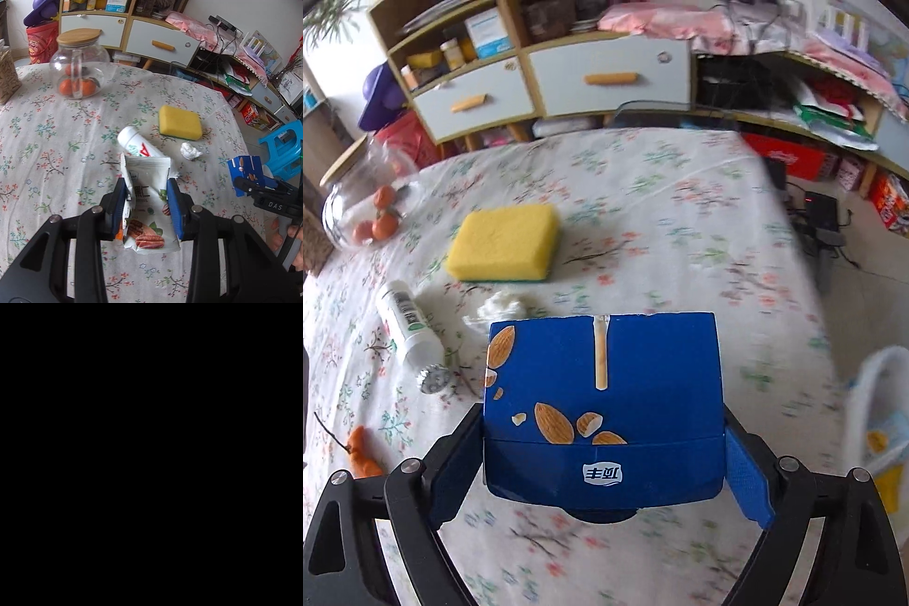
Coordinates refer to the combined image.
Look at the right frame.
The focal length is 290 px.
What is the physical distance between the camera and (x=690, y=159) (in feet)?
0.874

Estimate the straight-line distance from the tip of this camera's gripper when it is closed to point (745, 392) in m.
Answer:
0.092

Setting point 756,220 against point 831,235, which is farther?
point 831,235

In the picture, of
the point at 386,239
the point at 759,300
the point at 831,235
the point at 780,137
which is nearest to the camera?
the point at 759,300

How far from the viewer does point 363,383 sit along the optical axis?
19.0 cm

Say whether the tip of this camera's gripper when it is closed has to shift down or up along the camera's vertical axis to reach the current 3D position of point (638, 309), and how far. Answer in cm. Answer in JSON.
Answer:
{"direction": "up", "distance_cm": 4.4}

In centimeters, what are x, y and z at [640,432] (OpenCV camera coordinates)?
(1.2, 4.3, 8.9)

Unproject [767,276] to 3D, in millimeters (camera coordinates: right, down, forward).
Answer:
(120, -22, 191)

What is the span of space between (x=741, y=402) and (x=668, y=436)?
0.297ft

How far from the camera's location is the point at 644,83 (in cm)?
52.5

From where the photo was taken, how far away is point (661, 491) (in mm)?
81

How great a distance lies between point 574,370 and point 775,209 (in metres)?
0.238

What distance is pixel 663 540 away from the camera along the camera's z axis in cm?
11.8

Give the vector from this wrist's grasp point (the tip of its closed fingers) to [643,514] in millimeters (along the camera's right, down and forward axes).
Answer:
(24, 70, 3)

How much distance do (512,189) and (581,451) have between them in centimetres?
27.4

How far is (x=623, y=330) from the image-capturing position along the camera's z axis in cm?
10.3

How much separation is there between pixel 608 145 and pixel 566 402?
0.974ft

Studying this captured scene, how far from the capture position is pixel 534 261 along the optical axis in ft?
0.628

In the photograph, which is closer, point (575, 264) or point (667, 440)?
point (667, 440)

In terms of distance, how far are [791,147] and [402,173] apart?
926 millimetres

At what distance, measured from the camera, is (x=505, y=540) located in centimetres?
12.5

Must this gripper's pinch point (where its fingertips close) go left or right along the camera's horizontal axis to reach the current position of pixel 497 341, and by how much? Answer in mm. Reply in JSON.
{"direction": "left", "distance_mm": 40}

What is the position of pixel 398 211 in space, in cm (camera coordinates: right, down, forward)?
(-25.4, -12.0, 27.5)

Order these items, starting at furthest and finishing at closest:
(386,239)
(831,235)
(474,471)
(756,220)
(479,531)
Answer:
(831,235), (386,239), (756,220), (479,531), (474,471)

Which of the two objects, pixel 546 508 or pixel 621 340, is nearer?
pixel 621 340

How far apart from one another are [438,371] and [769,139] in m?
0.914

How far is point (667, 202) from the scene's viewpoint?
238 mm
